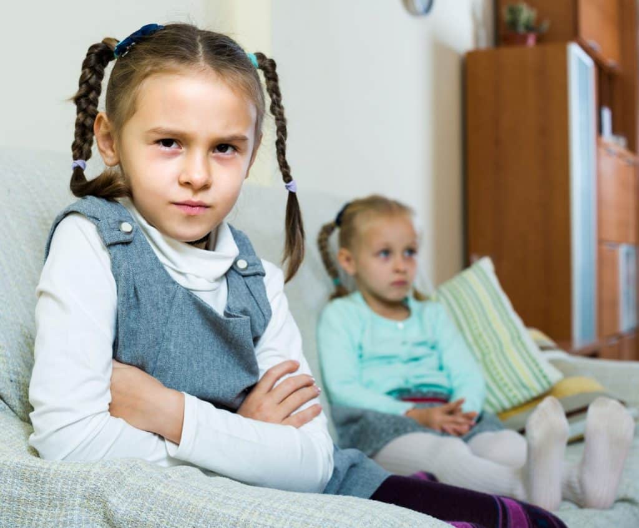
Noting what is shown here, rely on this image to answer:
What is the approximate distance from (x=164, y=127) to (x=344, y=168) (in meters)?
1.85

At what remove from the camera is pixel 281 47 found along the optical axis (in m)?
2.38

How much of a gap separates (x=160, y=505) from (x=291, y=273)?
51 cm

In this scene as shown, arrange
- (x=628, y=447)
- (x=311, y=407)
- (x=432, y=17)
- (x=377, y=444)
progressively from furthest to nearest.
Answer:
(x=432, y=17) → (x=377, y=444) → (x=628, y=447) → (x=311, y=407)

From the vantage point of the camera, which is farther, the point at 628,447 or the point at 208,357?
the point at 628,447

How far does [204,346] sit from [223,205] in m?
0.18

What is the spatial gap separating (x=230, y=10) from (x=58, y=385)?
140 centimetres

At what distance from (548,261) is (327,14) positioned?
5.14 ft

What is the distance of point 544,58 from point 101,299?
10.1ft

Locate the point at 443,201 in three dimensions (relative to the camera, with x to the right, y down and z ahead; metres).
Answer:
(0.55, -0.28, 3.66)

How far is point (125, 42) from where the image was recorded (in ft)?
3.37

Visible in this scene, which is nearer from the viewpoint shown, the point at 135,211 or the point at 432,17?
the point at 135,211

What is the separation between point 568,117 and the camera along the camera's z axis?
354 cm

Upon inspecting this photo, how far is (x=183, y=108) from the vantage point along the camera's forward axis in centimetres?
96

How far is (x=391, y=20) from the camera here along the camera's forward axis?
3.13m

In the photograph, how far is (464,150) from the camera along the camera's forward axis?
12.7 feet

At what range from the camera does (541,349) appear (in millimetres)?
2182

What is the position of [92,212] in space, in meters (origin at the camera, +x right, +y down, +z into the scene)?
(-0.27, -0.06, 0.96)

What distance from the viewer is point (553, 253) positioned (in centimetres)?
359

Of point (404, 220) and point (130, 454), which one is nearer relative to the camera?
point (130, 454)

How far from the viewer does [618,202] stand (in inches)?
175

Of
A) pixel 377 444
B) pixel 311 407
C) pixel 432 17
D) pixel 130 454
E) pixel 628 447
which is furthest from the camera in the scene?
pixel 432 17

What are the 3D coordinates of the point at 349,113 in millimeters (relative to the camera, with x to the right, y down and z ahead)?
(101, -516, 2814)
